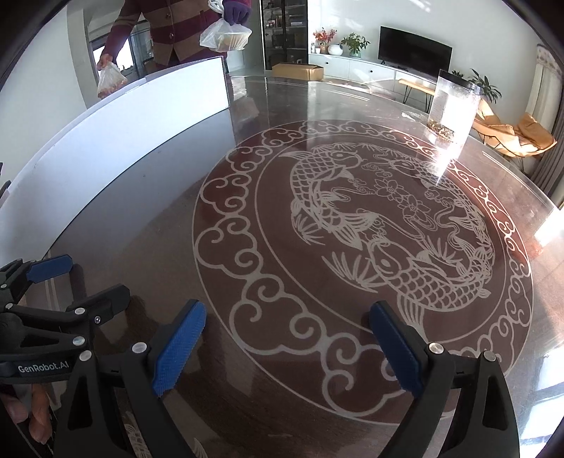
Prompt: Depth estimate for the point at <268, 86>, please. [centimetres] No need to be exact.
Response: 42 cm.

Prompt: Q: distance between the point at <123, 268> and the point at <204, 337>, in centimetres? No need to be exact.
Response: 9 cm.

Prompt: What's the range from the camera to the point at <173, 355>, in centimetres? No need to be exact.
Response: 7 cm.

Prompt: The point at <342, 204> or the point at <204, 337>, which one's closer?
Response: The point at <204, 337>.

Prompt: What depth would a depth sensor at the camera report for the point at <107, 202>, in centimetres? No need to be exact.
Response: 19 cm.

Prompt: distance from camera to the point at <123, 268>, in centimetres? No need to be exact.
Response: 14 cm.

